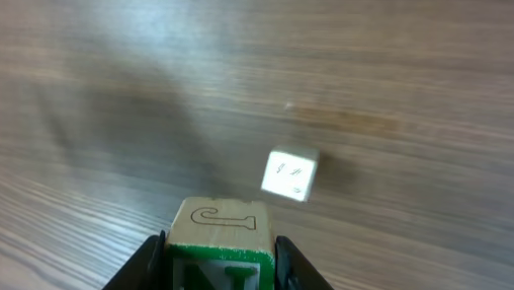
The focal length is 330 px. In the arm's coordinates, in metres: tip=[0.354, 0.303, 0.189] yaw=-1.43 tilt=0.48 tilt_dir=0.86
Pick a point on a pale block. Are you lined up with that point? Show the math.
Pale block: at (290, 168)
Going straight down, the gripper lands at: (218, 251)
Offset right in the picture ≈ 0.002 m
Offset up in the picture ≈ 0.000 m
Picture right, in the arm's axes = (cos(yaw), sin(yaw)) = (cos(-1.43), sin(-1.43)) = (0.140, -0.990)
Picture up, in the arm's axes = (-sin(yaw), cos(yaw)) = (0.990, 0.140)
Move = offset right × picture right + offset up × picture up = 0.002 × (0.140, -0.990) + 0.000 × (0.990, 0.140) = (0.000, -0.002) m
Goal = tip + move = (0.354, 0.303) + (0.000, -0.002) = (0.354, 0.301) m
Length of the move = √(0.000² + (-0.002)²) = 0.002 m
Lined up (within 0.02 m)? 0.002 < 0.02, so yes
